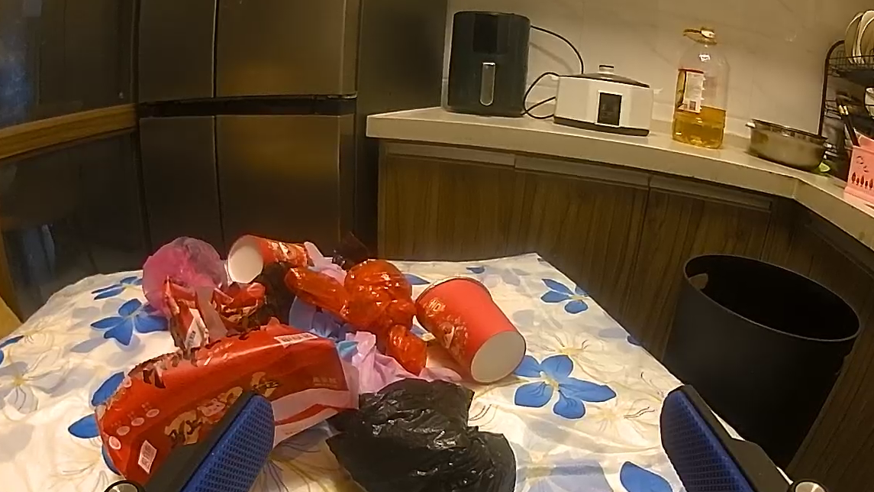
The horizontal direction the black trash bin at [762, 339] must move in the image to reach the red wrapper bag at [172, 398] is left.
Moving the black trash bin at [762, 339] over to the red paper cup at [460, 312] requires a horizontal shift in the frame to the left.
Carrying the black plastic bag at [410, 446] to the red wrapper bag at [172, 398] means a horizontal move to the left in the frame.
